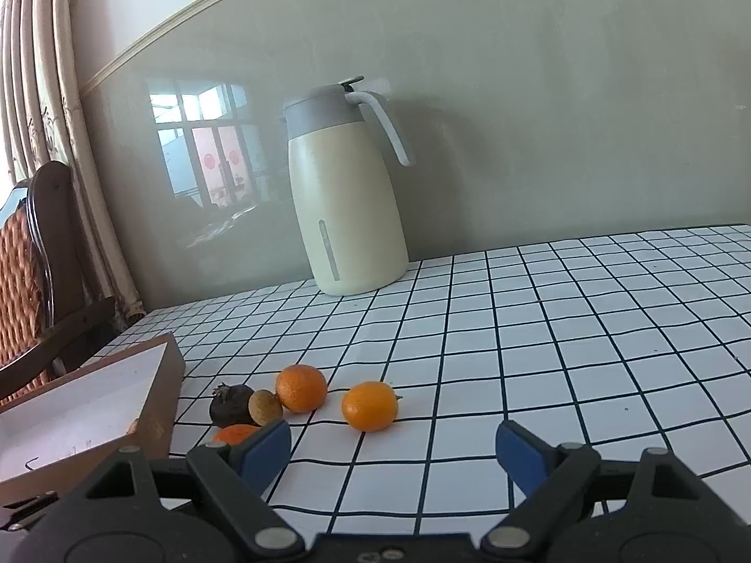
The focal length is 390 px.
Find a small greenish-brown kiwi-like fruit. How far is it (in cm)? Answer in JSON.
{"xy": [263, 406], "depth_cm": 27.6}
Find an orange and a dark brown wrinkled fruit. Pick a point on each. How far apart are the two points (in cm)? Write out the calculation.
Orange: at (369, 406), depth ≈ 24.5 cm
Dark brown wrinkled fruit: at (228, 408), depth ≈ 28.2 cm
Gap across the image ≈ 11.4 cm
Depth gap = 28.2 - 24.5 = 3.7 cm
Straight-line distance = sqrt(gap across the image^2 + depth gap^2) = sqrt(11.4^2 + 3.7^2) = 12.0 cm
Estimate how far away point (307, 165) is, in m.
0.45
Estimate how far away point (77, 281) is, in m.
0.62
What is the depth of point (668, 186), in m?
0.47
